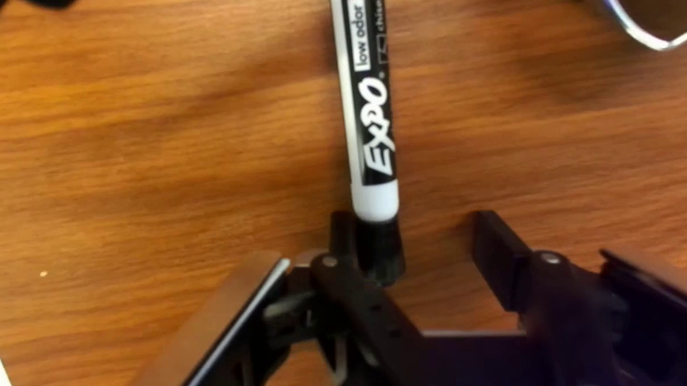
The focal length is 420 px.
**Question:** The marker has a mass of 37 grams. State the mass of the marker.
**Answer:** The marker has a mass of 37 grams.

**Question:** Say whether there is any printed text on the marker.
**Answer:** Yes, there is printed text on the marker.

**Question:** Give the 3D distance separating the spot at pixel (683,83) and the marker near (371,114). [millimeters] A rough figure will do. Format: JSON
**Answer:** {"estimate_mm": 114}

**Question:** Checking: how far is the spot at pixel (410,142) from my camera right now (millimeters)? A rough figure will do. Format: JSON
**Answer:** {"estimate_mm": 156}

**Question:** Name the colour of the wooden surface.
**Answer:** Orange-brown

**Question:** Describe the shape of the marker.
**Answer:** The marker is a long, thin cylinder.

